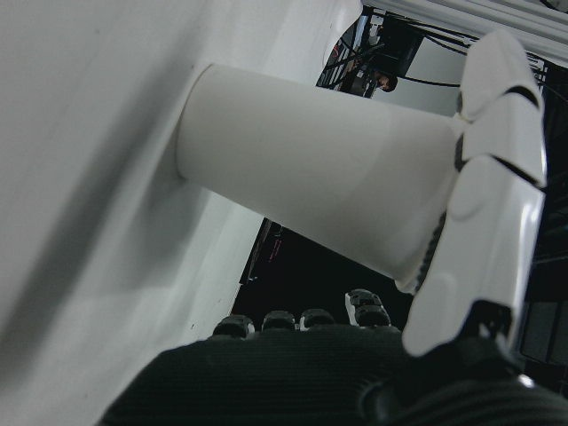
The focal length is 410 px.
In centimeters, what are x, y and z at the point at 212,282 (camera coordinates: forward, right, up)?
(32.8, -5.8, -5.3)

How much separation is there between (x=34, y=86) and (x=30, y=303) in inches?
2.23

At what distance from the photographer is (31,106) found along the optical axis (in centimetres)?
8.4

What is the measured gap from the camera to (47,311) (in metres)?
0.12

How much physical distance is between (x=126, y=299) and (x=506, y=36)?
15.8 cm

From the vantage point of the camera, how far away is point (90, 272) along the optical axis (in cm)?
13.2

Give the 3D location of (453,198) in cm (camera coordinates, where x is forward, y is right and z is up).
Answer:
(8.6, 3.5, 0.4)

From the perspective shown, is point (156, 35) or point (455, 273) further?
point (156, 35)

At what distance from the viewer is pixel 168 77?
0.14 meters

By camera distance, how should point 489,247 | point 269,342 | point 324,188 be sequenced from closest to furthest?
point 489,247
point 269,342
point 324,188

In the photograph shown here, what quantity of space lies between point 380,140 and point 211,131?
6.3cm

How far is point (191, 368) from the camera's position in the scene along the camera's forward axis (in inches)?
3.50

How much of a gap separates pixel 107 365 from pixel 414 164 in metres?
0.15

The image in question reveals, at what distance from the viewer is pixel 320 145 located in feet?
0.46

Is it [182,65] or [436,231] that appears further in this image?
[182,65]

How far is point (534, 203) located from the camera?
0.258ft

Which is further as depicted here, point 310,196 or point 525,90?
point 310,196

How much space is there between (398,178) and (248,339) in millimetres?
70

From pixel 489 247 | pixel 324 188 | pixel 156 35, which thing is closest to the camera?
pixel 489 247

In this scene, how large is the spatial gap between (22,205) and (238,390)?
0.06 m

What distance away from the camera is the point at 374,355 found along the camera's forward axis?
9.3 cm

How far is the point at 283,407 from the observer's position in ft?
0.26

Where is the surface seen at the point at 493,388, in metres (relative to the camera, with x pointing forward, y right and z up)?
(0.065, 0.033, -0.027)
